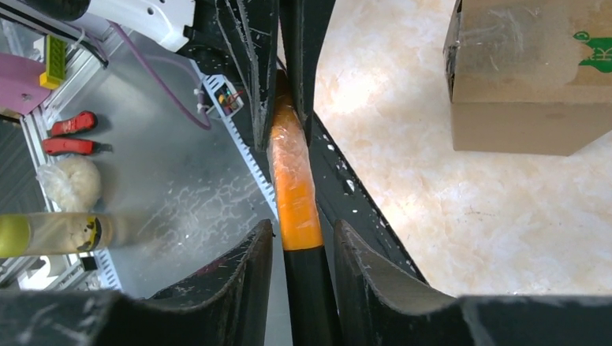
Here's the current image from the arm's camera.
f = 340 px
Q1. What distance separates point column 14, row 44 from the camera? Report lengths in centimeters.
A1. Somewhere near 88.1 cm.

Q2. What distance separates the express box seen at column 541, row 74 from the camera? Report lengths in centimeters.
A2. Somewhere near 22.9 cm.

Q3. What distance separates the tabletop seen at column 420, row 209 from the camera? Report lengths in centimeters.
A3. Somewhere near 42.4 cm.

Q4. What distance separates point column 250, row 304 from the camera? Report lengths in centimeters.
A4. Somewhere near 8.6 cm.

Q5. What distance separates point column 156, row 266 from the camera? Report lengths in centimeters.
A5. Somewhere near 58.9 cm.

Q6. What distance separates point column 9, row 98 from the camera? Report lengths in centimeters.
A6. Somewhere near 75.9 cm.

